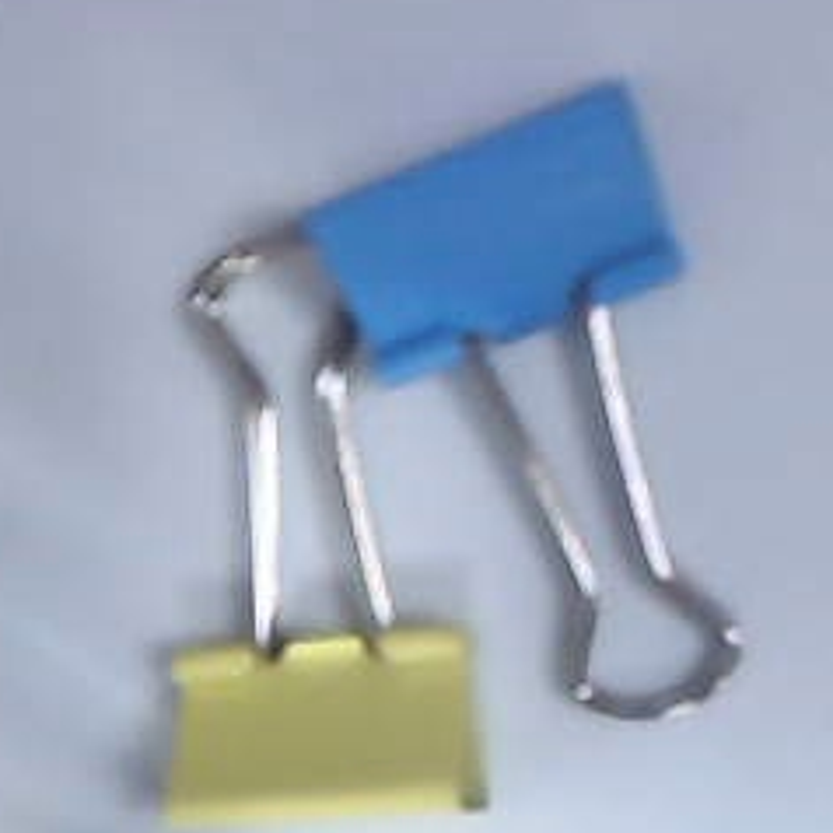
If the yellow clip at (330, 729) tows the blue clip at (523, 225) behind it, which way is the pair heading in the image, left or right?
Left

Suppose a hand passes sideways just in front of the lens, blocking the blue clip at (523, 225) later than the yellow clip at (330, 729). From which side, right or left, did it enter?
Left

